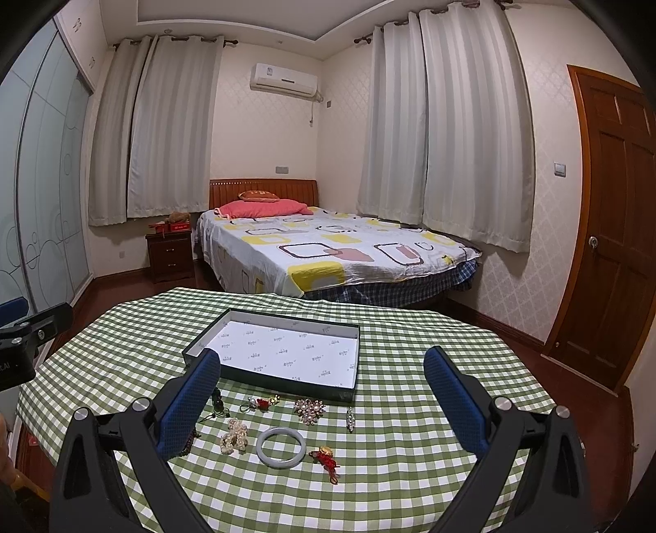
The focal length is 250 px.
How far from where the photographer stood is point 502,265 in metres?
1.395

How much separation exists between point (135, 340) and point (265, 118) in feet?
9.447

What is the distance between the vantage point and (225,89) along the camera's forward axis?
2.075m

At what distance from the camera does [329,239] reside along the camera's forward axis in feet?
4.335

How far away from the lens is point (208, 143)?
212.4 centimetres

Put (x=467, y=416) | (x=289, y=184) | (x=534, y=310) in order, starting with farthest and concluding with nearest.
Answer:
1. (x=289, y=184)
2. (x=534, y=310)
3. (x=467, y=416)

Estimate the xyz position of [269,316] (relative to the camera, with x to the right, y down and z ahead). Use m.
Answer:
(-0.120, 0.084, 0.596)

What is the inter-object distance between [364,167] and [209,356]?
2453mm

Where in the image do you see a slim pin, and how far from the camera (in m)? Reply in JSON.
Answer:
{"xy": [349, 419], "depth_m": 0.341}

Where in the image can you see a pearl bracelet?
[235, 437]

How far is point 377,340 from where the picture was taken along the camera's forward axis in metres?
0.571

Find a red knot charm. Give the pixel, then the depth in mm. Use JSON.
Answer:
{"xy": [326, 459], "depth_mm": 270}

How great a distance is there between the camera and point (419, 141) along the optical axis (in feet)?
5.473

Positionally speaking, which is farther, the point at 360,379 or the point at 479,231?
the point at 479,231

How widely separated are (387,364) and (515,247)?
139.7 centimetres

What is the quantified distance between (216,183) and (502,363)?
2.778 meters

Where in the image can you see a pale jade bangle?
[281, 447]

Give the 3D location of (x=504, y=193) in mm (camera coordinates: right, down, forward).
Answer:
(1188, -568, 1226)

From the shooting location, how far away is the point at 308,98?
2.615 metres

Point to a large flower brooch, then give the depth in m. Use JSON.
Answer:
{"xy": [310, 409], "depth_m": 0.357}

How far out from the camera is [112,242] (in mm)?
1952

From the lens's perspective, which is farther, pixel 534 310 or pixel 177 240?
pixel 177 240

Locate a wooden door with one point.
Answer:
(615, 230)
